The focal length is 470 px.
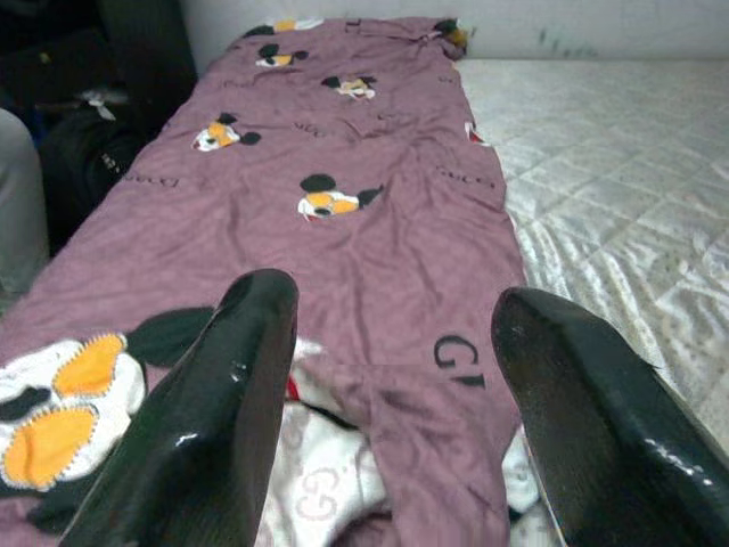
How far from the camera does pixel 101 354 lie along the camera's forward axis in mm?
462

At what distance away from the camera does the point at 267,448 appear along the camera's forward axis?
81mm

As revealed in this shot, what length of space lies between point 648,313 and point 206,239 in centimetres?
55.2

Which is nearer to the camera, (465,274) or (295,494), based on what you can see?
(295,494)

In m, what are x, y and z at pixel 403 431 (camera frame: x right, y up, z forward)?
(0.025, -0.108, 0.317)

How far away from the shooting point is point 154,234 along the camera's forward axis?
0.641m

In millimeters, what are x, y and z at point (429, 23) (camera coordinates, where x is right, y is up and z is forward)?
(168, 669, 1234)

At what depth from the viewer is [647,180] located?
76.2 cm

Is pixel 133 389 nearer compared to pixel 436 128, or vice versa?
pixel 133 389

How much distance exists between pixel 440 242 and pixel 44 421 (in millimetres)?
451

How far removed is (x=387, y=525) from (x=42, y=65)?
45.48 inches

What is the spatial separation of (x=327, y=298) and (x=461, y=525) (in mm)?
295

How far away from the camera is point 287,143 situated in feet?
2.762

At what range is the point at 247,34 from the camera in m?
1.238

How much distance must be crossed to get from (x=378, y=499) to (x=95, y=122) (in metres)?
1.075

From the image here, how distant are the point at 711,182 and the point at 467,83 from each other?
1.924ft

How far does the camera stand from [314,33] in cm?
120.6

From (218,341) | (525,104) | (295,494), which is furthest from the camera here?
(525,104)

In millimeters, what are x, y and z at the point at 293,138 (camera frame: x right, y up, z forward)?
(-136, 248, 852)

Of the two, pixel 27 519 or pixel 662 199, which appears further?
pixel 662 199

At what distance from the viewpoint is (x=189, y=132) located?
2.923 feet

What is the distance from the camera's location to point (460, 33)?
123.3 cm

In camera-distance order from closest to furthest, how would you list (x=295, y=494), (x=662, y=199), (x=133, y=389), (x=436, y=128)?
1. (x=295, y=494)
2. (x=133, y=389)
3. (x=662, y=199)
4. (x=436, y=128)
